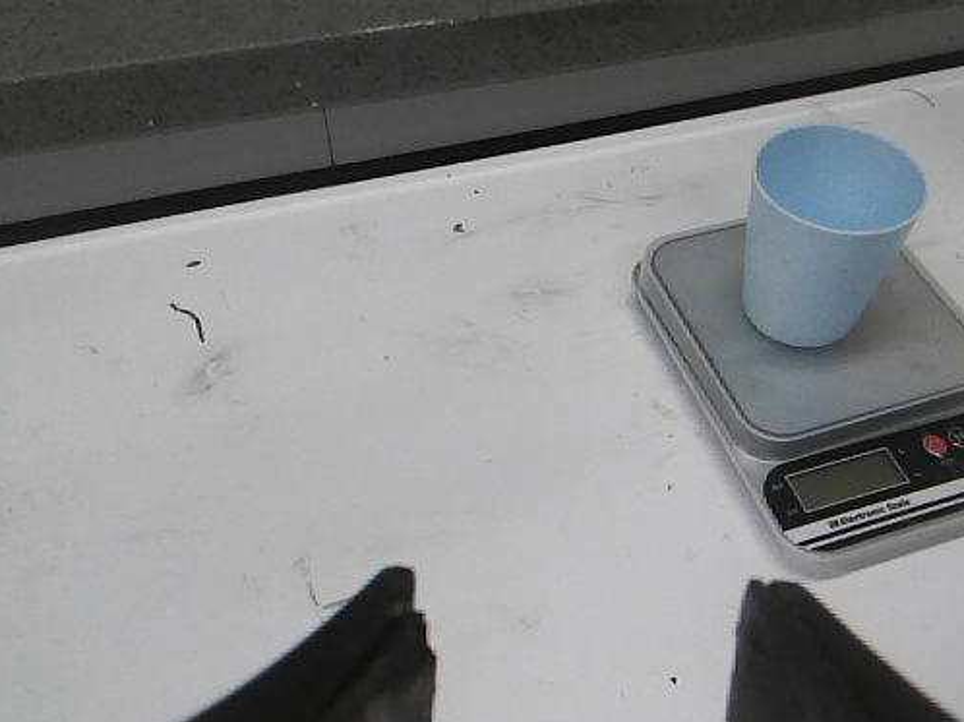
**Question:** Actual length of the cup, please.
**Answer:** ~99 mm

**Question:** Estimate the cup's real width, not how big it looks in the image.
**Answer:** ~65 mm

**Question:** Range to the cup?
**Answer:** ~447 mm

